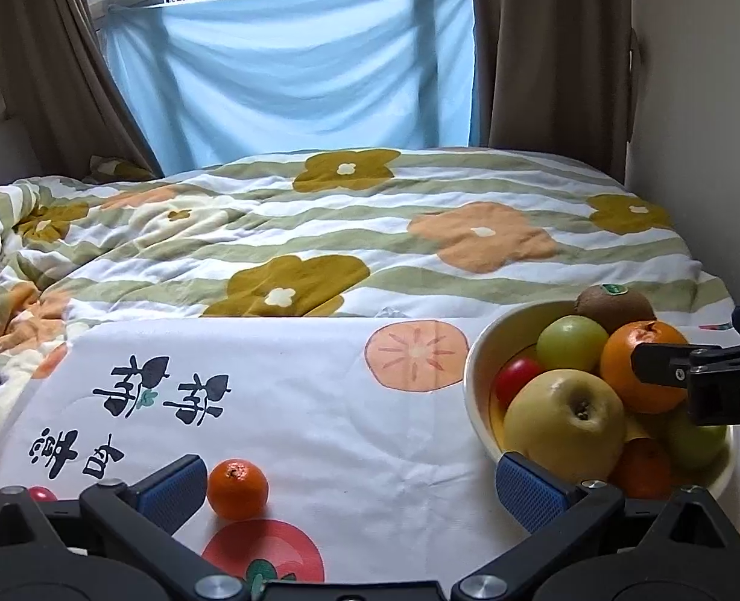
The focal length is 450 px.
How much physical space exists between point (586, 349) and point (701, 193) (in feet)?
3.29

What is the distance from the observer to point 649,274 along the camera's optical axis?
0.71 m

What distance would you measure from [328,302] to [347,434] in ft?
1.40

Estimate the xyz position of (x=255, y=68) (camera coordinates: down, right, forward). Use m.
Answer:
(-0.820, -0.383, 1.385)

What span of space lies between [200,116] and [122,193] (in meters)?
0.46

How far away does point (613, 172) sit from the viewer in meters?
1.30

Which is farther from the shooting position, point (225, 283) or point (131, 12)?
point (131, 12)

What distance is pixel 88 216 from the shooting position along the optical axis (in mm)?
1042

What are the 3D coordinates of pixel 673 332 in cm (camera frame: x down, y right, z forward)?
(1.3, 17.9, 22.1)

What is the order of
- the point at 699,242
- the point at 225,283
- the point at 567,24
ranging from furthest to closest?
the point at 567,24
the point at 699,242
the point at 225,283

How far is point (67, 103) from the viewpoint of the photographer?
1.30 meters

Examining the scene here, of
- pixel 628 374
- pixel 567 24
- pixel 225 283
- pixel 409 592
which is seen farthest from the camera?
pixel 567 24

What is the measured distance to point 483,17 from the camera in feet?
3.89

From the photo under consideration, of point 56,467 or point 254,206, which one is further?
point 254,206

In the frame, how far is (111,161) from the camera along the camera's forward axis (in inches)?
57.89

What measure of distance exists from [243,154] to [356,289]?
109.0 cm

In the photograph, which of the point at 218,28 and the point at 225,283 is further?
the point at 218,28

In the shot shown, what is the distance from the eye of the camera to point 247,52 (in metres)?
1.35

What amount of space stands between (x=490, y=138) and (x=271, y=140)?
29.90 inches

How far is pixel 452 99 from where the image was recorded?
1458mm

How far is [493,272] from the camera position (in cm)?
76.1

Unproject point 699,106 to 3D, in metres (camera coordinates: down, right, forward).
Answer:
(-0.522, 0.832, 0.837)

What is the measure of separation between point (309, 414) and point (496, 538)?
5.88 inches
